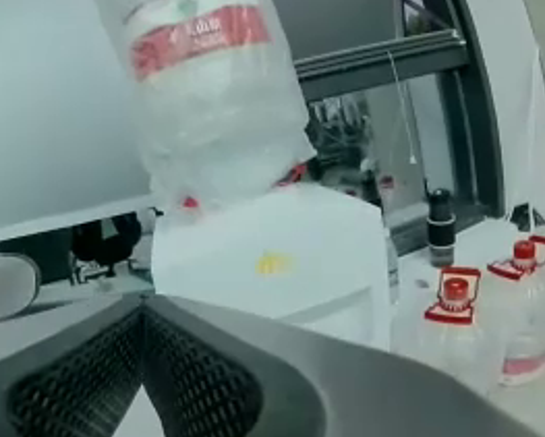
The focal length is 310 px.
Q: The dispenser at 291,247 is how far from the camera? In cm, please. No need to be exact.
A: 39 cm
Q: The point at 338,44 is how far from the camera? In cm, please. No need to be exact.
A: 112 cm
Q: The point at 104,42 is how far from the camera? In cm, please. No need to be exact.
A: 82 cm
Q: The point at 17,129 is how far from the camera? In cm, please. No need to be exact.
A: 80 cm
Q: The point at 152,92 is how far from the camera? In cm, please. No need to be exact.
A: 36 cm
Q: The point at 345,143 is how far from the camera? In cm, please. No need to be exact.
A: 146 cm
